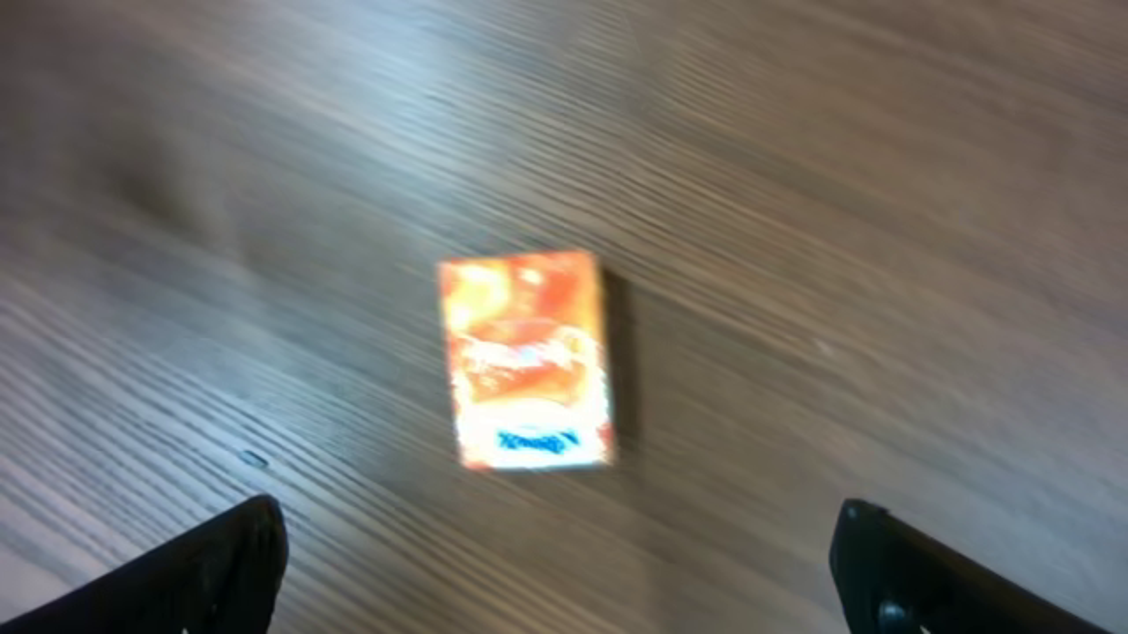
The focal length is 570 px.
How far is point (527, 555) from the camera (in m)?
0.227
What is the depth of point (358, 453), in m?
0.234
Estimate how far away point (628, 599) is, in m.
0.222
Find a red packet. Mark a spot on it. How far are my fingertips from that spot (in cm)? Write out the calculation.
Where the fingertips would meet: pixel (557, 525), depth ≈ 9.5 cm
Red packet: pixel (522, 300), depth ≈ 18.7 cm
Forward = object depth − fingertip depth = 18.7 − 9.5 = 9.2 cm
Right of the fingertips ≈ -1.2 cm
Down from the fingertips ≈ -4.0 cm
Straight-line distance = √(forward² + right² + down²) = √(9.2² + (-1.2)² + (-4.0)²) = 10.1 cm
